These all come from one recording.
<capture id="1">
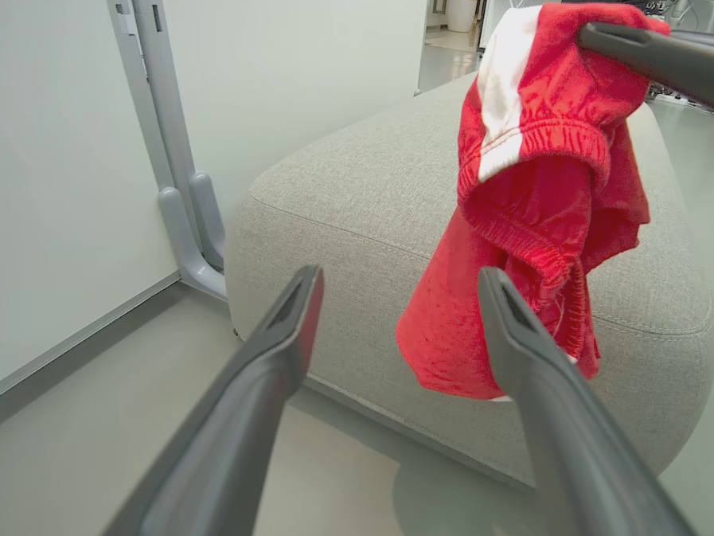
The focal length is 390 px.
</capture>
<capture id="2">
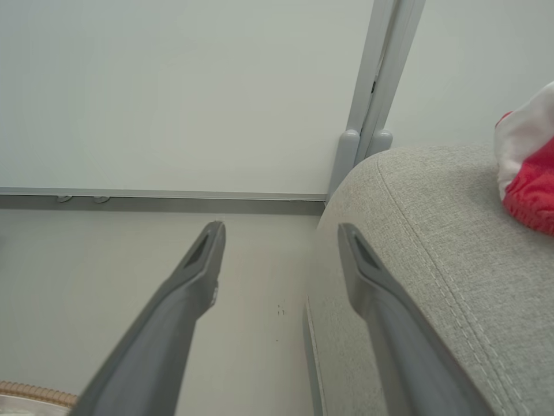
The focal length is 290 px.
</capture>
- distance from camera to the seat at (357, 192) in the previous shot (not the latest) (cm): 43.4
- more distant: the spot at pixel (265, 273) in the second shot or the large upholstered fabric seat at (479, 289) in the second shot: spot at pixel (265, 273) in the second shot
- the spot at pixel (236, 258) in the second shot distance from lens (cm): 58.8
